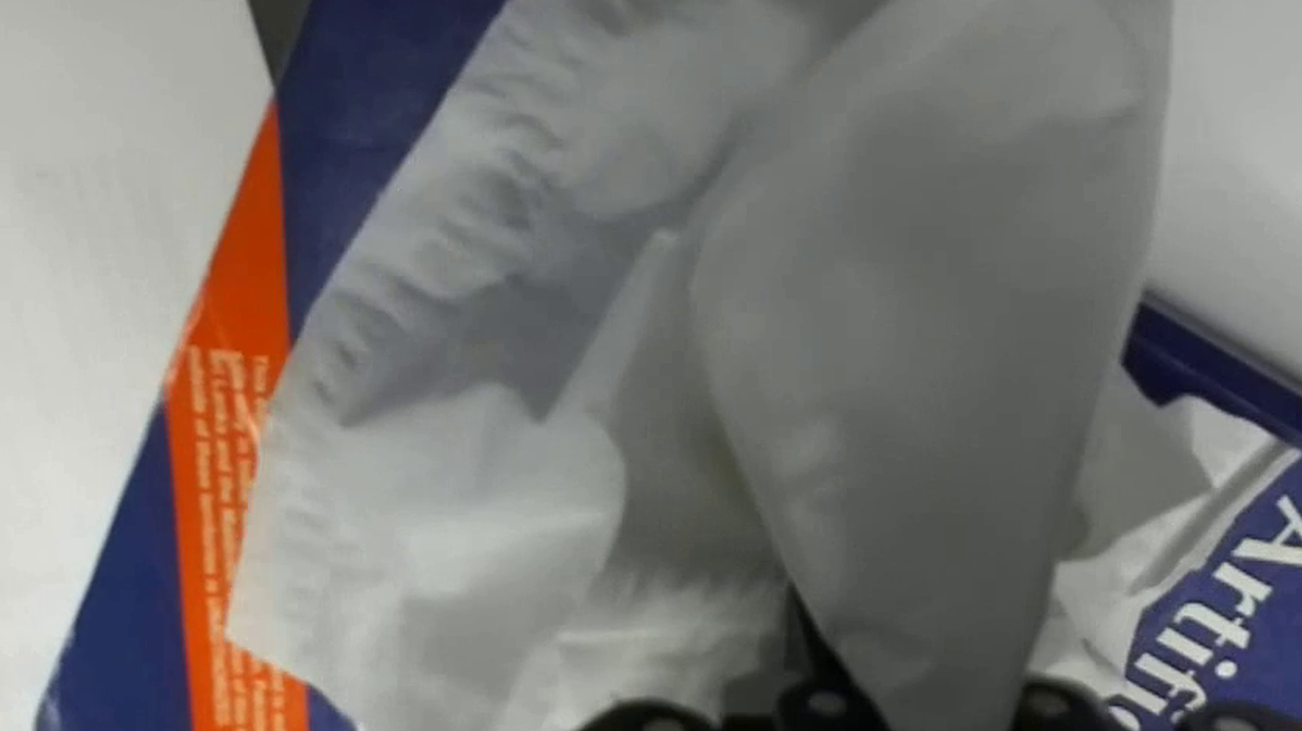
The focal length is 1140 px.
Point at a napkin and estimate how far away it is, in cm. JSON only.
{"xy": [926, 309], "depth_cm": 14.3}
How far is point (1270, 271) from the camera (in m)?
0.225
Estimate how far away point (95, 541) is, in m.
0.227
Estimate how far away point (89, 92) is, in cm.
19.2
